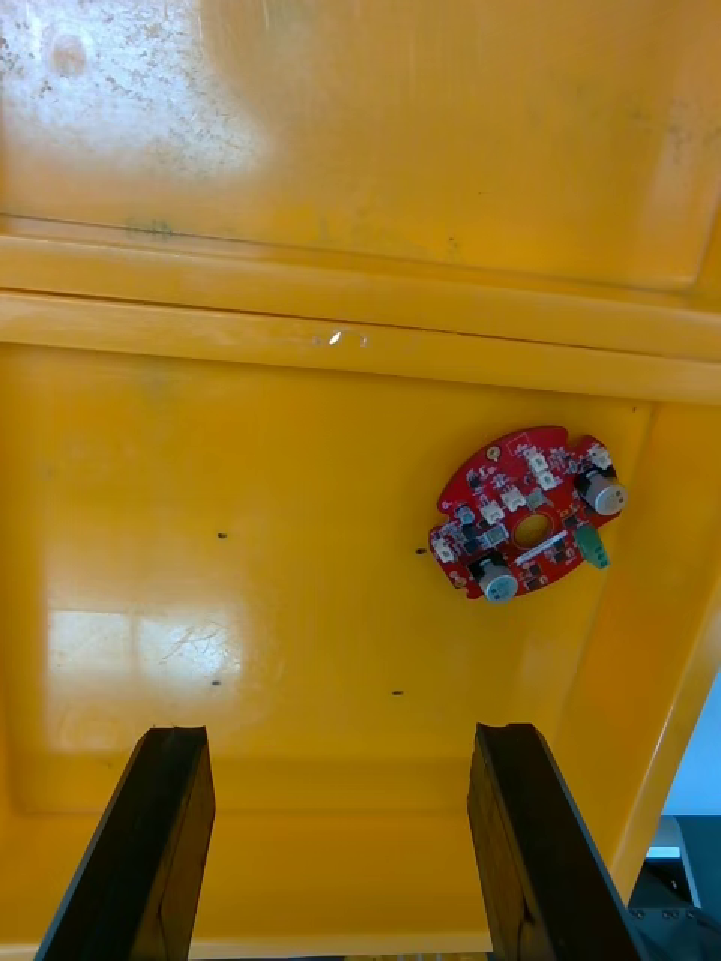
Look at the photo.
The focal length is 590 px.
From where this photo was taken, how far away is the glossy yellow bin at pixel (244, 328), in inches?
7.1 in.
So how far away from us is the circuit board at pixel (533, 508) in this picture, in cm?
Maybe 27.1 cm.
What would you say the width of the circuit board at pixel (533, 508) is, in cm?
Best guess: 8.7 cm.
